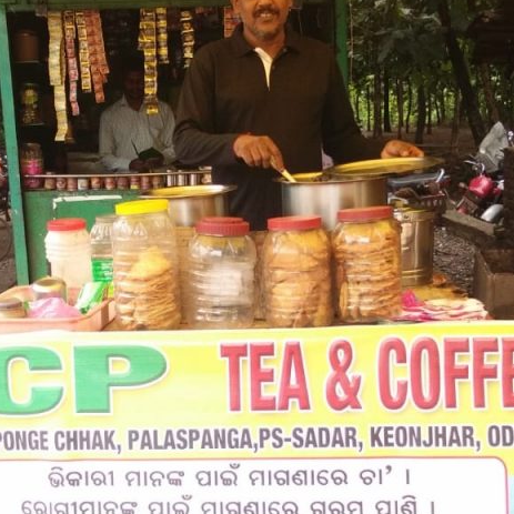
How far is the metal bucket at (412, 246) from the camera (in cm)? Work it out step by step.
Opposite edges: (414, 206), (414, 287)
True size ≈ 26.1 cm
Size in pixels = 287 − 206 = 81 px
Focal length ≈ 840 px
Distance = focal length × true size ÷ size in pixels = 840 × 26.1 ÷ 81 = 270.7 cm
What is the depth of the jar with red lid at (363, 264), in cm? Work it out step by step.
Opposite edges: (364, 207), (372, 322)
True size ≈ 30.5 cm
Size in pixels = √((372 − 364)² + (322 − 207)²) = 115 px
Distance = focal length × true size ÷ size in pixels = 840 × 30.5 ÷ 115 = 222.8 cm
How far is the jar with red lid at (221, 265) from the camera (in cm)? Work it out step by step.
Opposite edges: (222, 217), (221, 328)
True size ≈ 29.7 cm
Size in pixels = √((222 − 221)² + (328 − 217)²) = 111 px
Distance = focal length × true size ÷ size in pixels = 840 × 29.7 ÷ 111 = 224.8 cm
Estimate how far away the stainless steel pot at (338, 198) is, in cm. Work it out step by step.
Opposite edges: (281, 202), (387, 202)
True size ≈ 30.4 cm
Size in pixels = 387 − 281 = 106 px
Distance = focal length × true size ÷ size in pixels = 840 × 30.4 ÷ 106 = 240.9 cm
